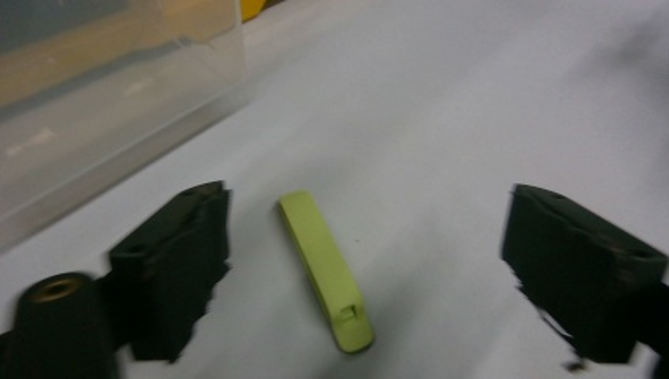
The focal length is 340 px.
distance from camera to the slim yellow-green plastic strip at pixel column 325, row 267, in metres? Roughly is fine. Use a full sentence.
From the lens, the slim yellow-green plastic strip at pixel column 325, row 267 is about 0.12 m away.

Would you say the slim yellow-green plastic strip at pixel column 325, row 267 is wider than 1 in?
no

